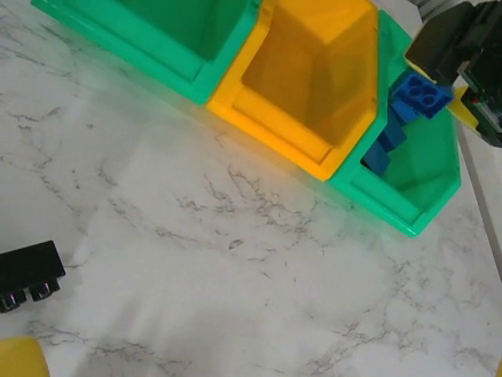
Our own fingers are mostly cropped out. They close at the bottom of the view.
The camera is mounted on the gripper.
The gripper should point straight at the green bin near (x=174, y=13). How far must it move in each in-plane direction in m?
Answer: 0.082 to the left, 0.043 up
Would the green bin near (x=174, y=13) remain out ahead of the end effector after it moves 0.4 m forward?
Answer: no
